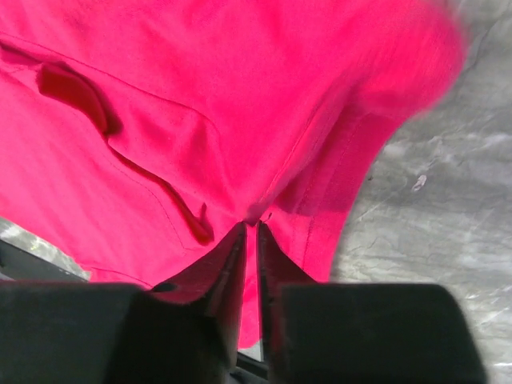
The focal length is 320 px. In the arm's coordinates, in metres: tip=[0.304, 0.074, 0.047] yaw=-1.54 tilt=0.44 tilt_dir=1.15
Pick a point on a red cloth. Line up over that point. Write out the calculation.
Red cloth: pixel (164, 123)
Spot straight below the gripper: (259, 215)
Gap right in the picture ≈ -0.059 m
Gap up in the picture ≈ 0.033 m
Picture right, in the arm's axes = (cos(yaw), sin(yaw)) = (cos(-1.54), sin(-1.54)) = (0.031, -1.000)
Picture up, in the arm's axes = (-sin(yaw), cos(yaw)) = (1.000, 0.031)
Move = gap right × picture right + gap up × picture up = -0.059 × (0.031, -1.000) + 0.033 × (1.000, 0.031) = (0.031, 0.060) m
New position = tip + move = (0.304, 0.074) + (0.031, 0.060) = (0.335, 0.134) m
Distance to move = √(0.031² + 0.060²) = 0.068 m
Lined up before moving (within 0.02 m)? 0.068 ≥ 0.02, so no
